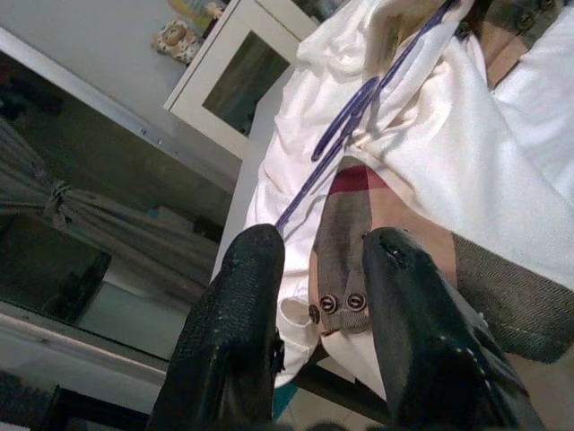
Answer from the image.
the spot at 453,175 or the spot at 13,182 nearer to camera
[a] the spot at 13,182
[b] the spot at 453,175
b
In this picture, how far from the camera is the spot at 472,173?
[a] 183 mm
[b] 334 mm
a
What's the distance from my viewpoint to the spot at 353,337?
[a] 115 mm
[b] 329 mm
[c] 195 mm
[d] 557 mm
c
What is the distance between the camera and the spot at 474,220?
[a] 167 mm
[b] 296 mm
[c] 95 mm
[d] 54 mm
a
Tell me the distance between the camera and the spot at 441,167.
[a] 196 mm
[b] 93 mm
a
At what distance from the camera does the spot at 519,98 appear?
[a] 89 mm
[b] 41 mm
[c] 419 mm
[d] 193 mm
d
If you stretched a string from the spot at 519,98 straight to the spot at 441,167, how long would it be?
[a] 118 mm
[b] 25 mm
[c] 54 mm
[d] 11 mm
c
